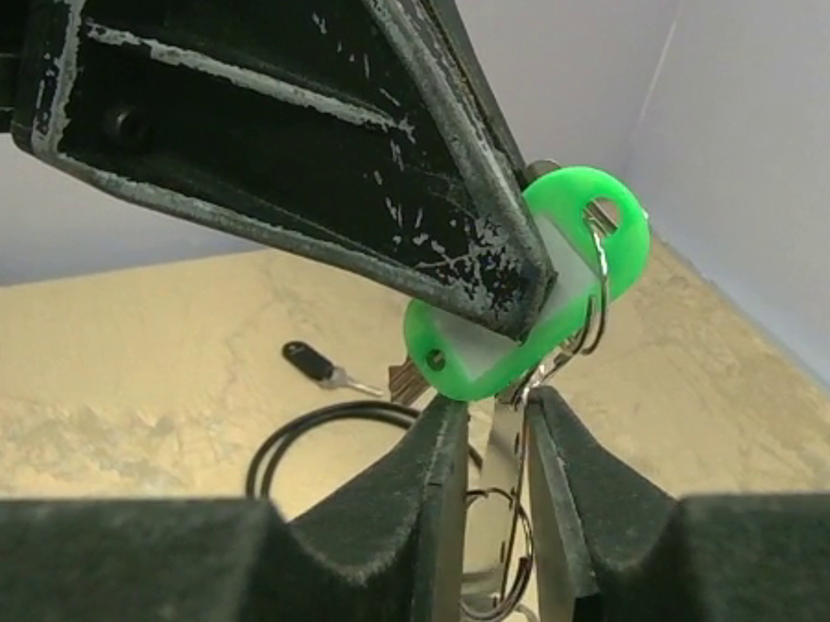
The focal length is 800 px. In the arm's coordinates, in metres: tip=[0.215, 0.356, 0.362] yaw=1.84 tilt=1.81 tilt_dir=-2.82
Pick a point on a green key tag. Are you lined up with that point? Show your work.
Green key tag: at (469, 360)
Going straight down, the gripper lands at: (499, 376)
Gap right in the image ≈ -0.007 m
Gap up in the image ≈ -0.011 m
Image right, in the arm's axes = (cos(yaw), sin(yaw)) = (cos(1.84), sin(1.84)) = (-0.266, 0.964)
Image up, in the arm's axes = (-sin(yaw), cos(yaw)) = (-0.964, -0.266)
Move = gap right × image right + gap up × image up = -0.007 × (-0.266, 0.964) + (-0.011) × (-0.964, -0.266) = (0.012, -0.004) m
Goal = tip + move = (0.215, 0.356) + (0.012, -0.004) = (0.227, 0.352) m
Distance to move = √(0.012² + (-0.004)²) = 0.013 m
Lined up (within 0.02 m)? 0.013 < 0.02, so yes
